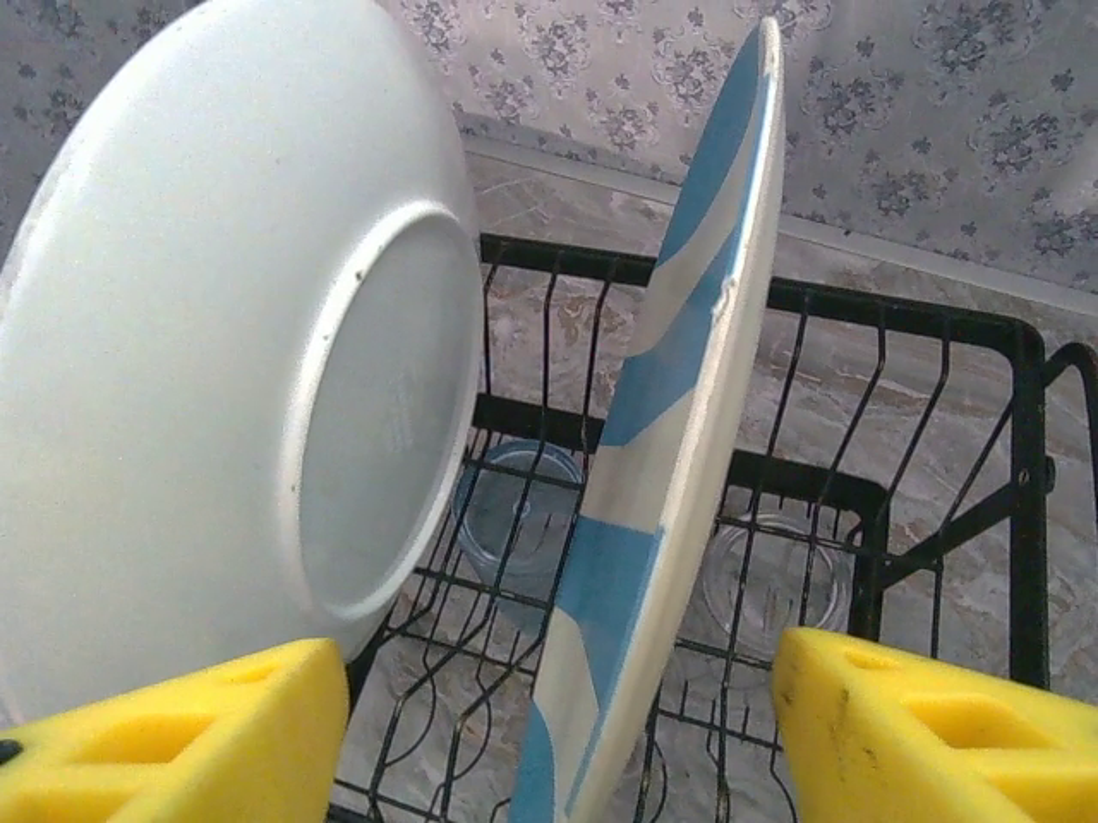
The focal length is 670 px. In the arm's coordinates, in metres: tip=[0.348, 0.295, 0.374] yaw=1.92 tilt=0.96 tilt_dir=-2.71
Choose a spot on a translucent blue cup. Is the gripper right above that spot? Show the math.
Translucent blue cup: at (515, 515)
Spot straight below the gripper: (632, 754)
Offset right in the picture ≈ -0.040 m
Offset up in the picture ≈ 0.091 m
Picture right, in the arm's axes = (cos(yaw), sin(yaw)) = (cos(1.92), sin(1.92)) = (-0.342, 0.940)
Picture up, in the arm's axes = (-sin(yaw), cos(yaw)) = (-0.940, -0.342)
Move = offset right * picture right + offset up * picture up = -0.040 * (-0.342, 0.940) + 0.091 * (-0.940, -0.342) = (-0.072, -0.069) m
Goal = tip + move = (0.348, 0.295) + (-0.072, -0.069) = (0.276, 0.226) m
Length of the move = sqrt((-0.072)^2 + (-0.069)^2) = 0.100 m
Lined up (within 0.02 m)? 0.100 >= 0.02, so no
